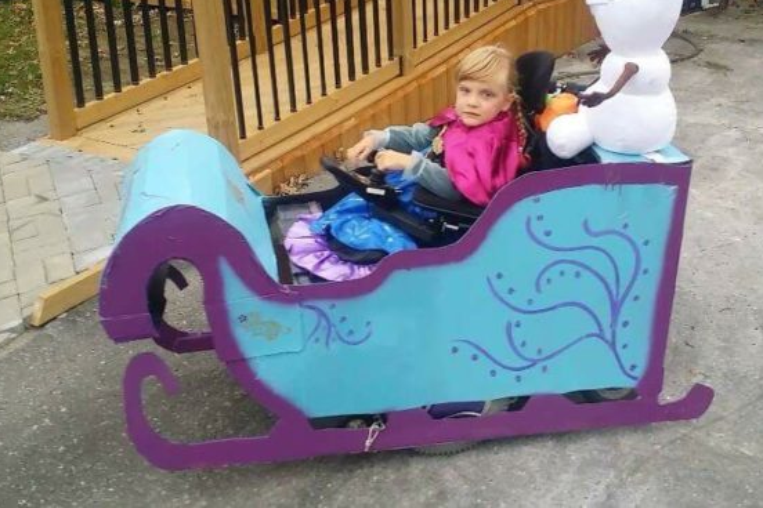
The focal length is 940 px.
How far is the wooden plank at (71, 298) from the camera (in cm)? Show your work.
Endpoints: (28, 317), (100, 276)
True size ≈ 31.8 cm
Apparent size = √((100 - 28)² + (317 - 276)²) = 83 px
Distance = focal length × true size / apparent size = 940 × 31.8 / 83 = 360.1 cm
